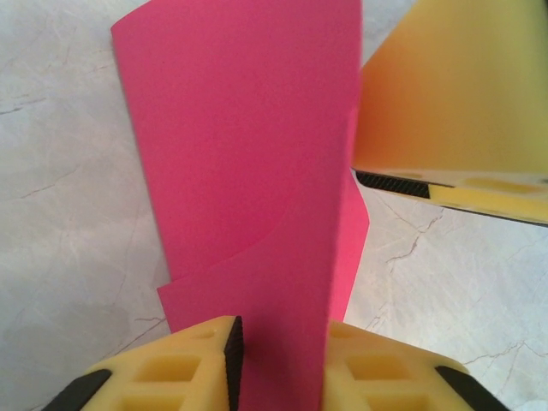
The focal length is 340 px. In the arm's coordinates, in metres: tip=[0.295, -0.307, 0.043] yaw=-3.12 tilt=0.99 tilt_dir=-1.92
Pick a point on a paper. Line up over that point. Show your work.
Paper: at (248, 128)
Where the gripper would land: (236, 339)
Error right in the image ≈ -0.009 m (as if seen from straight overhead; perspective puts the point's pixel right of the landing spot)
Error up in the image ≈ 0.066 m
Image right, in the arm's axes = (cos(yaw), sin(yaw)) = (cos(-3.12), sin(-3.12)) = (-1.000, -0.022)
Image up, in the arm's axes = (-sin(yaw), cos(yaw)) = (0.022, -1.000)
Move = error right · image right + error up · image up = -0.009 · (-1.000, -0.022) + 0.066 · (0.022, -1.000) = (0.010, -0.066) m
New position = tip + move = (0.295, -0.307) + (0.010, -0.066) = (0.305, -0.373) m
Distance to move = √(0.010² + (-0.066)²) = 0.067 m
Lined up before the move (within 0.02 m)? 0.067 ≥ 0.02, so no
